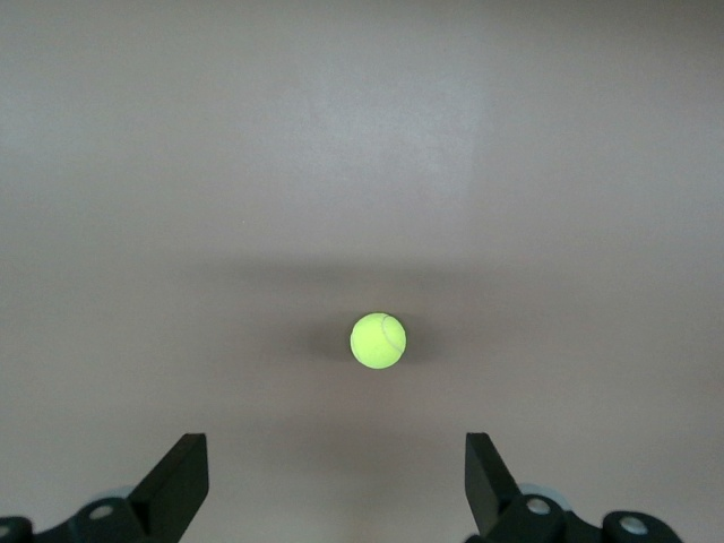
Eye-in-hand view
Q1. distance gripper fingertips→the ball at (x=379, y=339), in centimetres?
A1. around 31.0 centimetres

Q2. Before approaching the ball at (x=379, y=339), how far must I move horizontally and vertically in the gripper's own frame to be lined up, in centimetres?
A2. right 2.5 centimetres / down 3.3 centimetres

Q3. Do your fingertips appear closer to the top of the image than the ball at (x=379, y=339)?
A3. no

